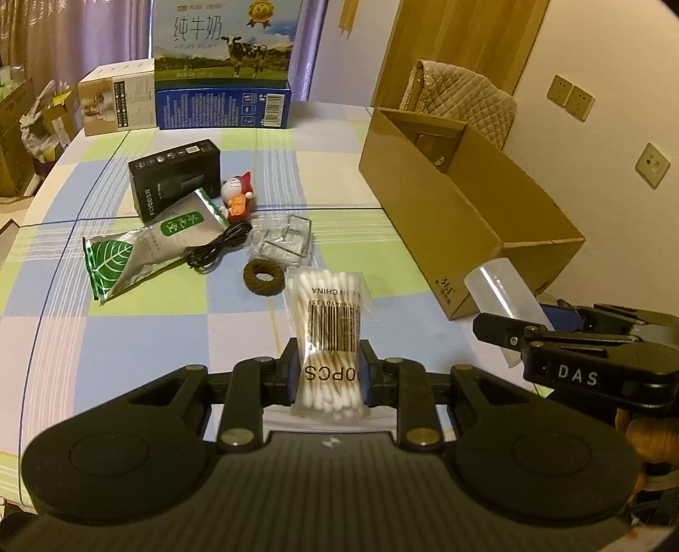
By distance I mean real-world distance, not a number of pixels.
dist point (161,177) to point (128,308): 17 centimeters.
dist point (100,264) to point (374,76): 84 centimeters.
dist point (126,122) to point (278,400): 69 centimeters.
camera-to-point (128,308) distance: 30 centimeters.
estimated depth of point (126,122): 52 centimeters.
